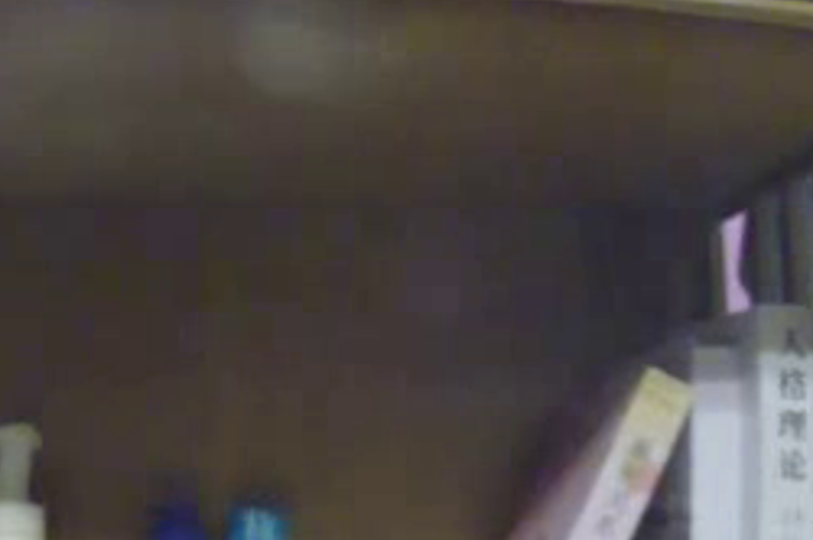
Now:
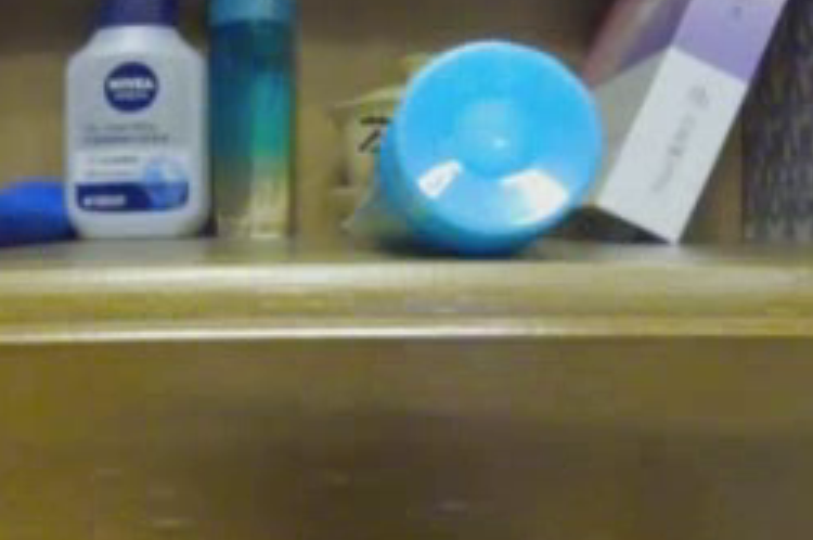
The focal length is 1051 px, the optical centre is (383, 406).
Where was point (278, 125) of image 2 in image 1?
out of view
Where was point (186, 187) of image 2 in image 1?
out of view
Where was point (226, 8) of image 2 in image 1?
out of view
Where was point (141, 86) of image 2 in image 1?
out of view
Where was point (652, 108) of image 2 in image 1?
out of view
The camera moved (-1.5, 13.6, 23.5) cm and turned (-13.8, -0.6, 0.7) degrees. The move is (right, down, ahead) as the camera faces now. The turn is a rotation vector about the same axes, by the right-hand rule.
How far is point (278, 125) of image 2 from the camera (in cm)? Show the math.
Match in image 1: out of view, so can't triangulate
Depth by eye ≈ 44.4 cm
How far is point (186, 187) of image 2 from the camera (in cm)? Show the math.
Match in image 1: out of view, so can't triangulate
Depth by eye ≈ 42.5 cm
